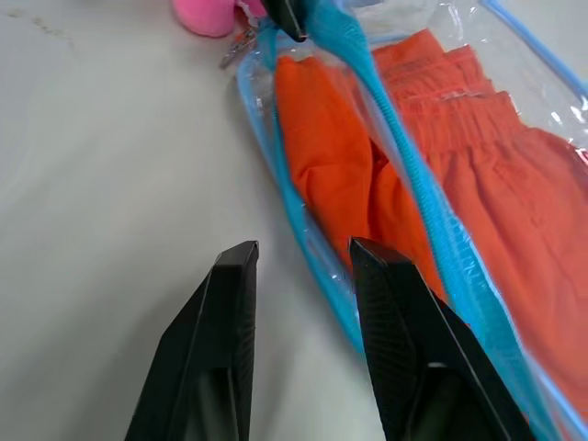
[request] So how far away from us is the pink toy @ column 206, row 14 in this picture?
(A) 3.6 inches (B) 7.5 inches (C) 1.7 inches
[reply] B
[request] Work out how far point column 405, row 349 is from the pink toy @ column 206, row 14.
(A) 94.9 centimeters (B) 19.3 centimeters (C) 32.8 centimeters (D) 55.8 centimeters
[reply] B
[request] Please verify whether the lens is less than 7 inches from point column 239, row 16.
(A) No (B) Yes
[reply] A
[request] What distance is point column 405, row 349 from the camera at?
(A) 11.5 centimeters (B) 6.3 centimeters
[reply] B
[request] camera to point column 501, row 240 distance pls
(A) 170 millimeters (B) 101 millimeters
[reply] A
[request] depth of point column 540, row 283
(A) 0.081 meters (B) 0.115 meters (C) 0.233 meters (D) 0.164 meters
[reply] D
